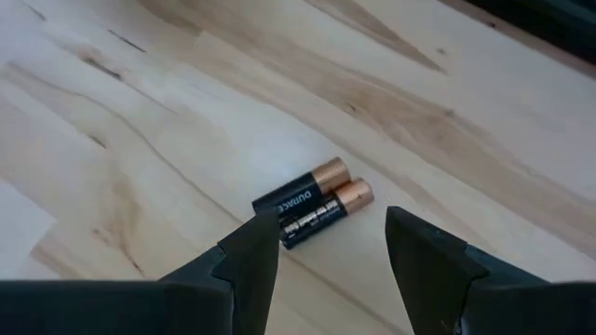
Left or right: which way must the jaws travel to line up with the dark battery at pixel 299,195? left
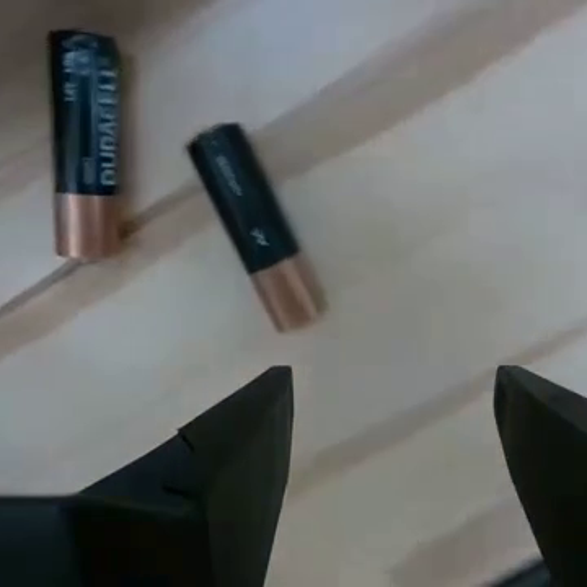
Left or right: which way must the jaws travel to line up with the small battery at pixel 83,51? left
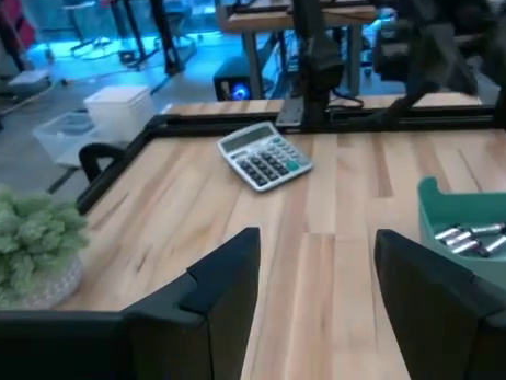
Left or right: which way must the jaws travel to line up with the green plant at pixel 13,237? left
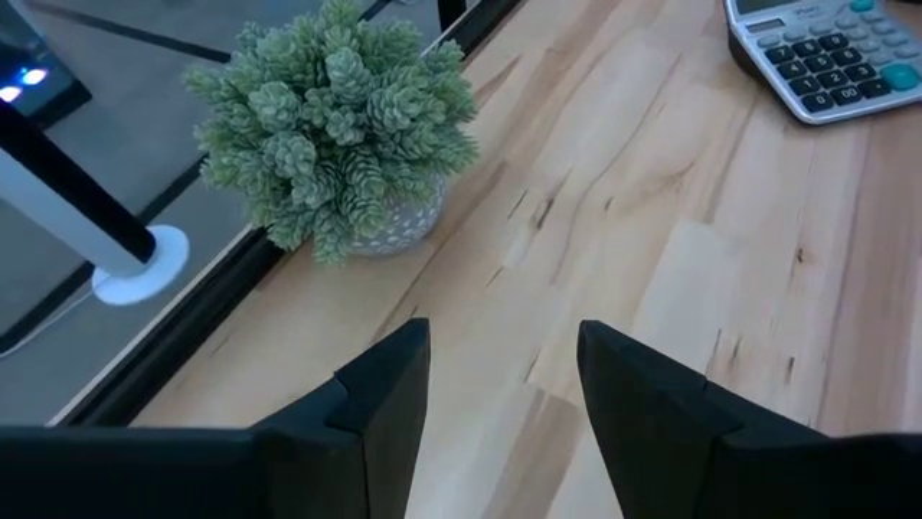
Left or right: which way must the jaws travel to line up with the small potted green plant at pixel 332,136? left
